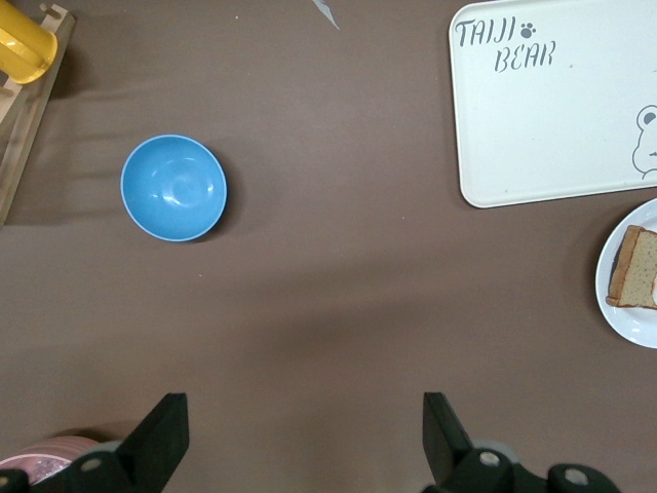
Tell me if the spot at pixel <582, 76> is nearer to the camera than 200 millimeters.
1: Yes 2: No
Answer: 2
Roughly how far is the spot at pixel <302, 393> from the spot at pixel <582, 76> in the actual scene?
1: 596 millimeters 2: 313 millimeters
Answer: 1
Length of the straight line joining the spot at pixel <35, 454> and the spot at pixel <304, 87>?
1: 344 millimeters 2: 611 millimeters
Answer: 2
